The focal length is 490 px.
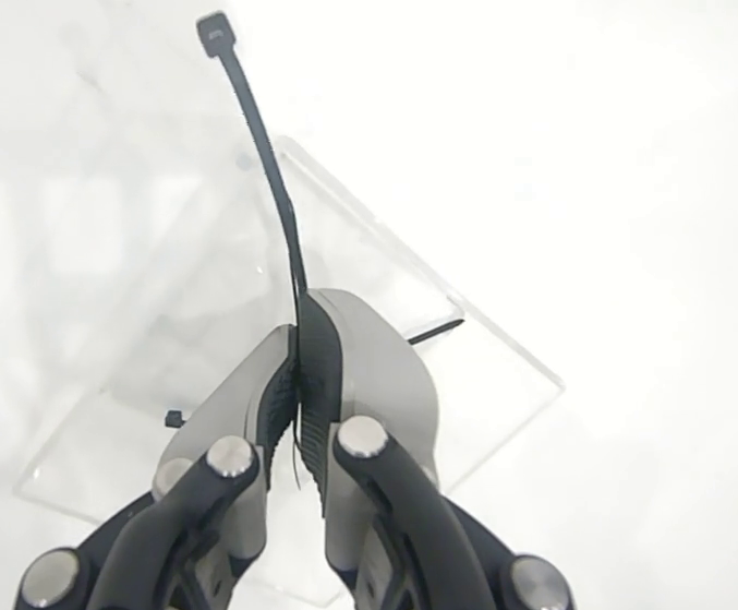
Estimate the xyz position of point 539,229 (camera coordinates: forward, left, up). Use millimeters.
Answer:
(161, -51, 23)

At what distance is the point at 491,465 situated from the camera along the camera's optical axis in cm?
20.4

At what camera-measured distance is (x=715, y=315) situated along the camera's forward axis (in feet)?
0.663

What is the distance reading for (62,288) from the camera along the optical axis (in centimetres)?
12.0

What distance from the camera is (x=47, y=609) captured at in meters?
0.059

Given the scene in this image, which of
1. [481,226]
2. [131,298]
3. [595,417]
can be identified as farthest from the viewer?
[595,417]

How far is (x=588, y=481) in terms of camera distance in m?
0.226

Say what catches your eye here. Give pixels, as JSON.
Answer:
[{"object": "zip tie", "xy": [263, 142]}]

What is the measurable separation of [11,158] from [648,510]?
0.949ft

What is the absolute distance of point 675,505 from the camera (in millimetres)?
253

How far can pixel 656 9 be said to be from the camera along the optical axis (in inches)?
5.59

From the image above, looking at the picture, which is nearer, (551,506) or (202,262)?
(202,262)

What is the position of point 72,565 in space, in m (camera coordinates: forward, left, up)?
(0.065, 0.044, -0.039)

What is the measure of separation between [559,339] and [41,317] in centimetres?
16.9

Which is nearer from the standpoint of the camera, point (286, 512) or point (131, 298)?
point (131, 298)

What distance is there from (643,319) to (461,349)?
70 mm

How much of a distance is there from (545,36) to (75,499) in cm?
19.7

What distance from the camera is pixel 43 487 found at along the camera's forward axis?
0.469ft
